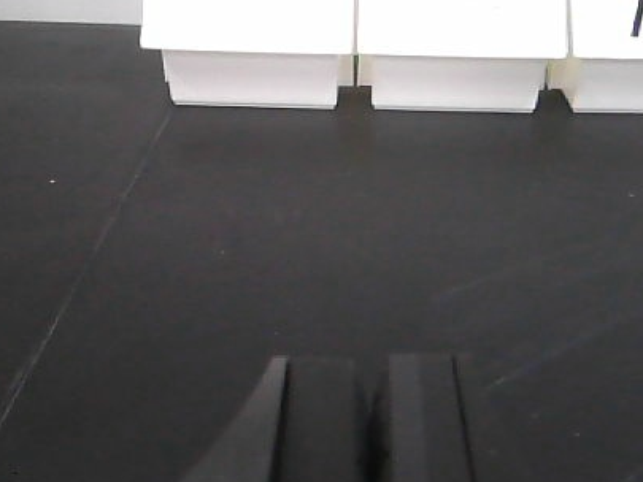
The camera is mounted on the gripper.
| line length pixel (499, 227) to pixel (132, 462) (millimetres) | 250 |
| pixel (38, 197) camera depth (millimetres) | 491 |
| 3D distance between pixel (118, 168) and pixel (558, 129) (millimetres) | 320 |
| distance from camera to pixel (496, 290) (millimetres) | 405 |
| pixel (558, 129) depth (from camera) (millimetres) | 580 |
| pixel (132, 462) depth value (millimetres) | 312 |
